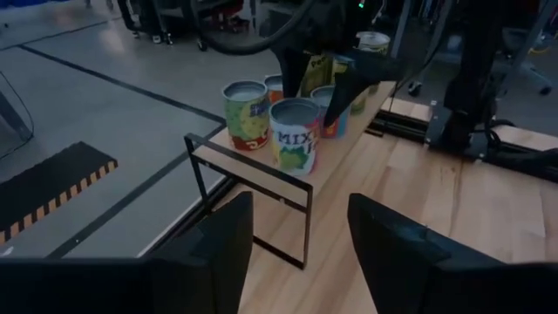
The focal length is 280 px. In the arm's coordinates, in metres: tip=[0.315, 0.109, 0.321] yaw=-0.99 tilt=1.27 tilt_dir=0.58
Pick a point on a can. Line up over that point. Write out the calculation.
Can: pixel (245, 92)
Spot straight below the gripper: below the image
Offset right in the image: about -0.060 m
Offset up in the image: about 0.298 m
Image right, in the arm's axes = (cos(yaw), sin(yaw)) = (cos(-0.99), sin(-0.99)) = (0.549, -0.836)
Image up, in the arm's axes = (-sin(yaw), cos(yaw)) = (0.836, 0.549)
Move = offset right * image right + offset up * image up = -0.060 * (0.549, -0.836) + 0.298 * (0.836, 0.549) = (0.216, 0.214) m
New position = tip + move = (0.315, 0.109) + (0.216, 0.214) = (0.531, 0.323) m
Distance to move = sqrt(0.216^2 + 0.214^2) = 0.304 m
Lined up before the move (within 0.02 m)? 0.304 >= 0.02, so no
